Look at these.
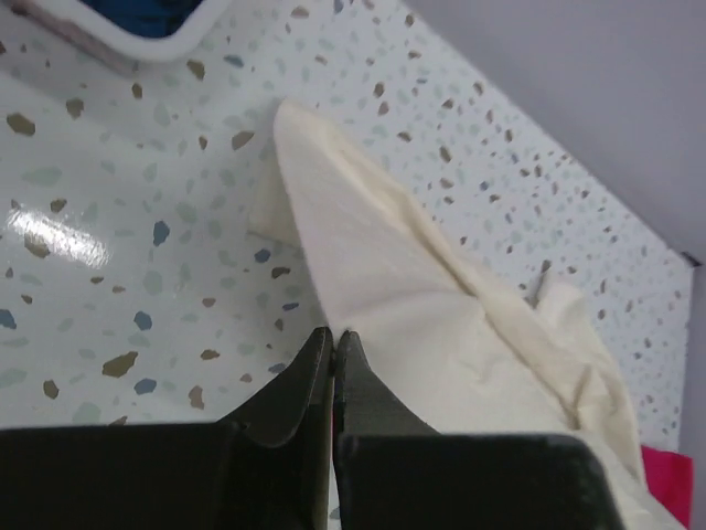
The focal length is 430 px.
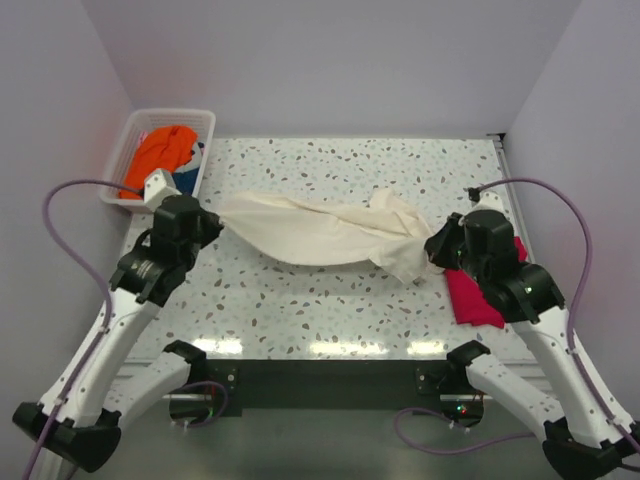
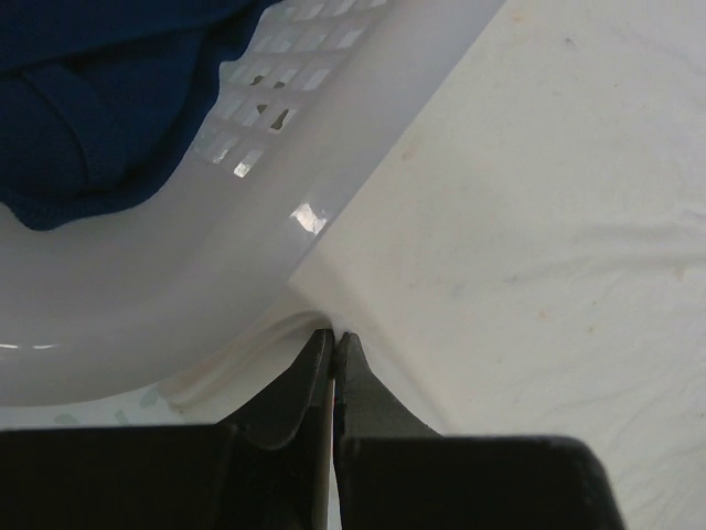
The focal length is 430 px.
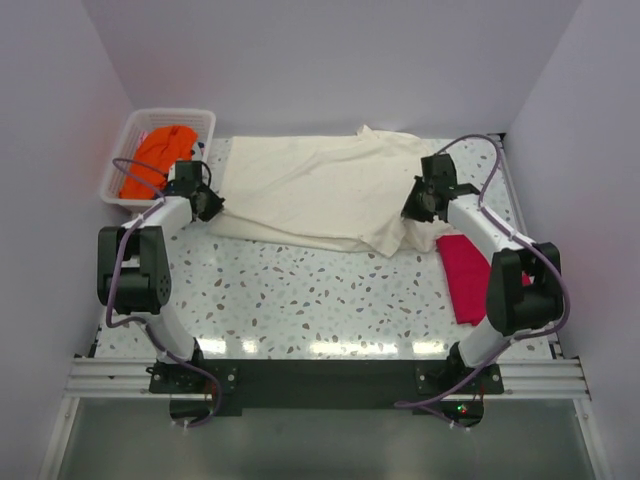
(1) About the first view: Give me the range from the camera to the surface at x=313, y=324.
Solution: It's 41.4 centimetres away.
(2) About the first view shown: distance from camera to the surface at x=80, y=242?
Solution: 32.7 centimetres from the camera.
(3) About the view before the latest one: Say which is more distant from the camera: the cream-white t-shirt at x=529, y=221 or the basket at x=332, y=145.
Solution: the cream-white t-shirt
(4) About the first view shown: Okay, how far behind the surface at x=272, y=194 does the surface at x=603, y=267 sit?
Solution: Looks like 26.1 centimetres.
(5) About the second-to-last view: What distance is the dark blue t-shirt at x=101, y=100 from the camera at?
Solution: It's roughly 8.6 centimetres from the lens.
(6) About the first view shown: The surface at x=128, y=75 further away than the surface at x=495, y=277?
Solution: no
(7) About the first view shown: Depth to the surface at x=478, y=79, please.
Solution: Somewhere near 58.4 centimetres.
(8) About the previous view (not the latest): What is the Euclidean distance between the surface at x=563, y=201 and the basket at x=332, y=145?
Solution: My estimate is 20.9 centimetres.
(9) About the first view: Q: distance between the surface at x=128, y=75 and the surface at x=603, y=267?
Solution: Looks like 67.8 centimetres.
